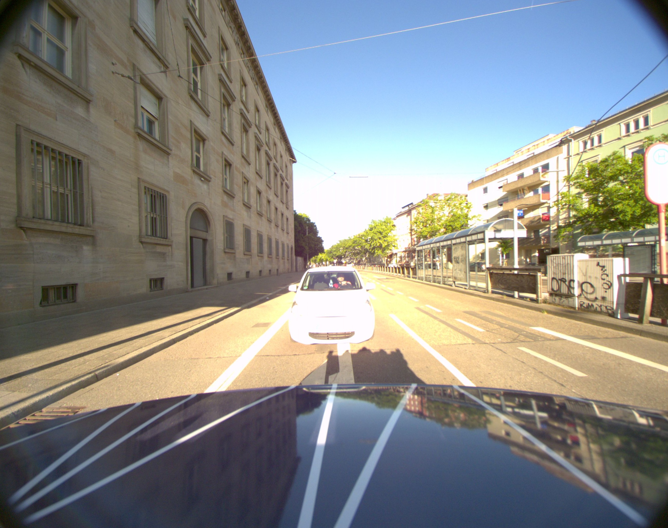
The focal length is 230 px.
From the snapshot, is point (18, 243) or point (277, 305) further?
point (277, 305)

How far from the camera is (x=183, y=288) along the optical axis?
37.3 ft

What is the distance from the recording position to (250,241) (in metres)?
20.1

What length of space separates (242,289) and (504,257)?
3916 centimetres

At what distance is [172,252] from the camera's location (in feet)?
34.9

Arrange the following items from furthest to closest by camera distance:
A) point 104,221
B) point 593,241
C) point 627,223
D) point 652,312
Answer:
point 627,223 → point 593,241 → point 104,221 → point 652,312

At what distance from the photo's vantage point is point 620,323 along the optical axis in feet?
17.0

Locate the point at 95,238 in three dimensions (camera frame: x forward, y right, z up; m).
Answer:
(7.29, -7.46, 0.87)

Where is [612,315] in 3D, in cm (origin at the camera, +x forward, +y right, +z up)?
(529, 625, -111)

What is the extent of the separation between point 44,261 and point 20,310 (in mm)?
1234

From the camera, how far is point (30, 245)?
5731 mm

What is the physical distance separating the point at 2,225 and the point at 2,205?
0.45 metres

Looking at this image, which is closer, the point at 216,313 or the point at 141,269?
the point at 216,313

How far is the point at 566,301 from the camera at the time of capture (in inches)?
248

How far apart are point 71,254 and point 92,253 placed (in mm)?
565

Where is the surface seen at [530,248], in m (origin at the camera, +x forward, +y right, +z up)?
(32.61, 27.16, 2.57)

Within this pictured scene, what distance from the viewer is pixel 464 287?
13126 millimetres

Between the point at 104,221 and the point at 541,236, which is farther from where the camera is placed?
the point at 541,236

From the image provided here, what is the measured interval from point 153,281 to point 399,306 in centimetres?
1009

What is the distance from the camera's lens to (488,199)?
1538 inches

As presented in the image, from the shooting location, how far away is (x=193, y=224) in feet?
41.5

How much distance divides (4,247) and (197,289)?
24.6ft

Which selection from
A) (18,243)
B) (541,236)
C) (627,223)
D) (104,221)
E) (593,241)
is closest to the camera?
(18,243)
